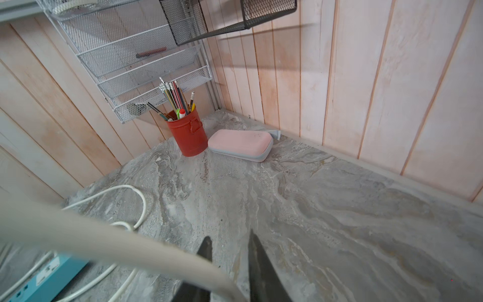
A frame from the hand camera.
Would the pink case go between two walls 1 inch apart? Answer yes or no.
No.
From the camera, how far is the pink case in inches? Just the number.
16.4
